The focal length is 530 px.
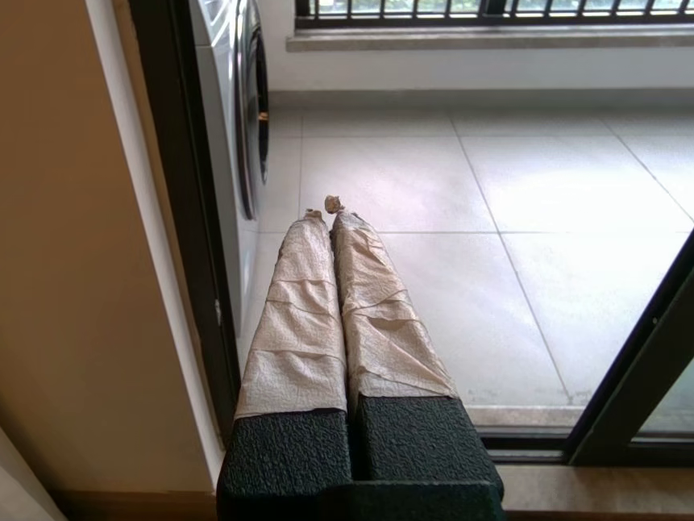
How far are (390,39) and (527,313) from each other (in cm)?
138.6

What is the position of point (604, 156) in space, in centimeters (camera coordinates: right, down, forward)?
(100.5, -41.0, 218.0)

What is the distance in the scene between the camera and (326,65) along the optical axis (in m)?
2.313

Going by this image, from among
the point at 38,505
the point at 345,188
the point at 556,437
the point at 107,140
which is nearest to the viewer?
the point at 107,140

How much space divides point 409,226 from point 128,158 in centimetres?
133.8

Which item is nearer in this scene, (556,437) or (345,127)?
(556,437)

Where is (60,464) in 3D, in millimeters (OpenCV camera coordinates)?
(-516, 371, 889)

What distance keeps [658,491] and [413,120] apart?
5.480 ft

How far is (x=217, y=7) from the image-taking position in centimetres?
87.5

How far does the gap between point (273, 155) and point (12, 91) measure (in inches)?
64.71

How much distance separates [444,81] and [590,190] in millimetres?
827

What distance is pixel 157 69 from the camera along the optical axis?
0.493 meters

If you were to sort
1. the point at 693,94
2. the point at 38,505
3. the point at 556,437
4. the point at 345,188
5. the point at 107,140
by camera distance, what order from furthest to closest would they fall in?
the point at 693,94
the point at 345,188
the point at 556,437
the point at 38,505
the point at 107,140

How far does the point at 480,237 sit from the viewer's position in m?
1.729

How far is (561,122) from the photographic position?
7.834 feet

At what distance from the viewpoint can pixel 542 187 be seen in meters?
1.979

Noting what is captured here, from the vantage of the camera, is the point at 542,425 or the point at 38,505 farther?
the point at 542,425

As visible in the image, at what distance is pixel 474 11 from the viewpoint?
8.055ft

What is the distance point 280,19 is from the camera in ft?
6.989

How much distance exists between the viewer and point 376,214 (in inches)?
69.69

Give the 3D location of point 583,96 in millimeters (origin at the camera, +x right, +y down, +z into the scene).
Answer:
(1073, -752, 2528)

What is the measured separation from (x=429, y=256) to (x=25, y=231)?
49.79 inches
